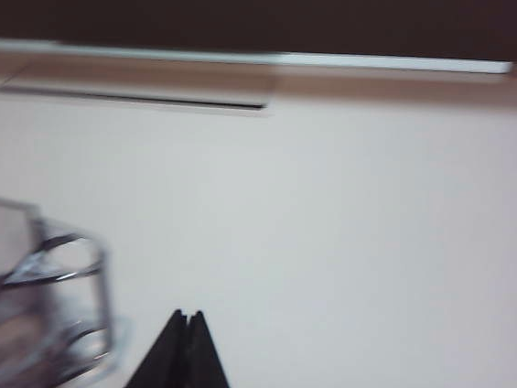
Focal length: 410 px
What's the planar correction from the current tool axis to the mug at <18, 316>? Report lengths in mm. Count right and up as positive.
-128, -138

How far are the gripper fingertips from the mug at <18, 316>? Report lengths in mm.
219

